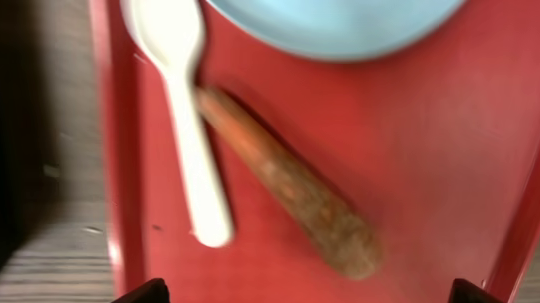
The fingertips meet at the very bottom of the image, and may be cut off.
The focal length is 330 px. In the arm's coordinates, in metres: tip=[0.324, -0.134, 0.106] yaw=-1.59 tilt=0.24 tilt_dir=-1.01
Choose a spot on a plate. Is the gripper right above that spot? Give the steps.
Plate: pixel (334, 30)
Where the gripper would land: (275, 188)
Gap right in the image: about 0.036 m
Gap up in the image: about 0.085 m
Image right, in the arm's axes = (cos(yaw), sin(yaw)) = (cos(-1.59), sin(-1.59)) = (-0.019, -1.000)
Image up, in the arm's axes = (-sin(yaw), cos(yaw)) = (1.000, -0.019)
Move = gap right * image right + gap up * image up = 0.036 * (-0.019, -1.000) + 0.085 * (1.000, -0.019) = (0.084, -0.038) m
Goal = tip + move = (0.324, -0.134) + (0.084, -0.038) = (0.408, -0.172) m
Length of the move = sqrt(0.084^2 + (-0.038)^2) = 0.092 m
Lined up (within 0.02 m)? 0.092 >= 0.02, so no
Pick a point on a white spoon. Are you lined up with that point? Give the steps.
White spoon: pixel (165, 23)
Where the gripper would land: (275, 188)
Gap right in the image: about -0.051 m
Gap up in the image: about 0.085 m
Image right, in the arm's axes = (cos(yaw), sin(yaw)) = (cos(-1.59), sin(-1.59)) = (-0.019, -1.000)
Image up, in the arm's axes = (-sin(yaw), cos(yaw)) = (1.000, -0.019)
Move = gap right * image right + gap up * image up = -0.051 * (-0.019, -1.000) + 0.085 * (1.000, -0.019) = (0.086, 0.049) m
Goal = tip + move = (0.324, -0.134) + (0.086, 0.049) = (0.410, -0.085) m
Length of the move = sqrt(0.086^2 + 0.049^2) = 0.099 m
Lined up (within 0.02 m)? 0.099 >= 0.02, so no
